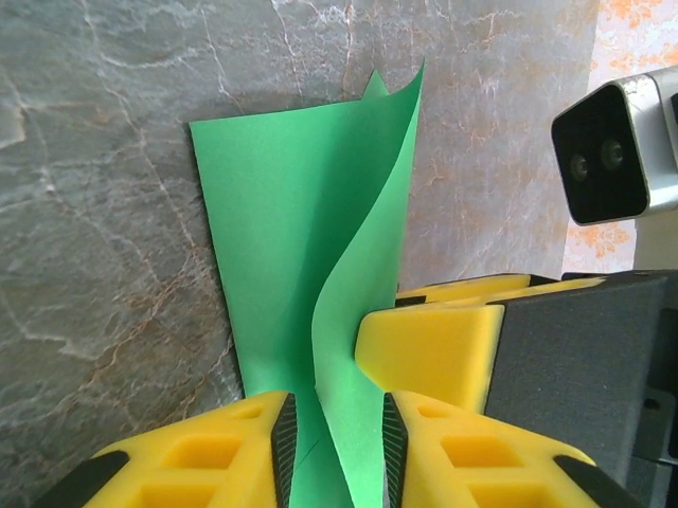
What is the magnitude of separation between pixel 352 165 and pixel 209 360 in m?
0.061

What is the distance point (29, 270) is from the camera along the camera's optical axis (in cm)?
6.3

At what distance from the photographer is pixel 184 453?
6.8 cm

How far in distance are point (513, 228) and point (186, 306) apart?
0.263 m

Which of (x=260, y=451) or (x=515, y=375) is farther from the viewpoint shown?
(x=515, y=375)

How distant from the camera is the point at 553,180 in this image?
15.44 inches

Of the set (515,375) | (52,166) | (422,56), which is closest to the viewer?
(52,166)

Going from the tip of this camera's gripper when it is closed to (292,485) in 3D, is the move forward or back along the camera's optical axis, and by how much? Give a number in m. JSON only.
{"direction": "forward", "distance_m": 0.025}

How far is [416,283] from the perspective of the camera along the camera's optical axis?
17.5 centimetres

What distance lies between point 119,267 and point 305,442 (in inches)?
2.94

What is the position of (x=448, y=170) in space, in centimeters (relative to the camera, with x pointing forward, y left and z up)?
(18.6, -5.1, 3.8)

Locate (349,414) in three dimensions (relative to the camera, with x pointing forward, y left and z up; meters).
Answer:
(0.116, -0.004, -0.044)

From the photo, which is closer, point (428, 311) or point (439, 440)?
point (439, 440)

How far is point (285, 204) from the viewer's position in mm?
100

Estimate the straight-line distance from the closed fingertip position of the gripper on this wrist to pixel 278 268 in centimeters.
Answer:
3.6

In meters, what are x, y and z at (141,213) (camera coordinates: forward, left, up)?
(0.076, 0.035, 0.008)

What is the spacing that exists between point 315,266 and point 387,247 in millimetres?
20

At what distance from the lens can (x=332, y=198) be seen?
4.32 inches

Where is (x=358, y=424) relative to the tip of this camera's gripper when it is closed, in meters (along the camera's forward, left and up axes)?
(0.026, -0.006, -0.014)

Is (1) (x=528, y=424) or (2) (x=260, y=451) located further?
(1) (x=528, y=424)

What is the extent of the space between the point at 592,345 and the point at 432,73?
0.380 ft

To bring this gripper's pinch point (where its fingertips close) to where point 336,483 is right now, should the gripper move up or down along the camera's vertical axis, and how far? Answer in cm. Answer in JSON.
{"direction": "down", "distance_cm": 3.5}

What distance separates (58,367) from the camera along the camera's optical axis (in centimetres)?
6.8

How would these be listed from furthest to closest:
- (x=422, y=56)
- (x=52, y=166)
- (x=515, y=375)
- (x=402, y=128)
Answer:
(x=422, y=56), (x=402, y=128), (x=515, y=375), (x=52, y=166)

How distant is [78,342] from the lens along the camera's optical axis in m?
0.070

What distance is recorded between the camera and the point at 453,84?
0.585ft

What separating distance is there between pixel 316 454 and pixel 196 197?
0.083 metres
